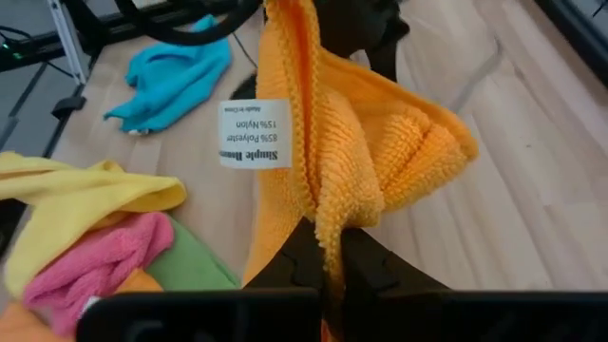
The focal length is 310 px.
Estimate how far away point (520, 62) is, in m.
0.36
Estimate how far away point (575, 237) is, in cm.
25.5
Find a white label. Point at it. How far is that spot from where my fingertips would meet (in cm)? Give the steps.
Where the fingertips would meet: at (332, 225), depth ≈ 10.9 cm
White label: at (255, 134), depth ≈ 9.3 cm
Forward = object depth - fingertip depth = 9.3 - 10.9 = -1.6 cm
Right of the fingertips ≈ -2.5 cm
Down from the fingertips ≈ -3.0 cm
Distance = √(forward² + right² + down²) = √((-1.6)² + (-2.5)² + (-3.0)²) = 4.2 cm
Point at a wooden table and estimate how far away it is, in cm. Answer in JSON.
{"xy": [513, 191], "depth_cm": 28.6}
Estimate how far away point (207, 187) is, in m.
0.37
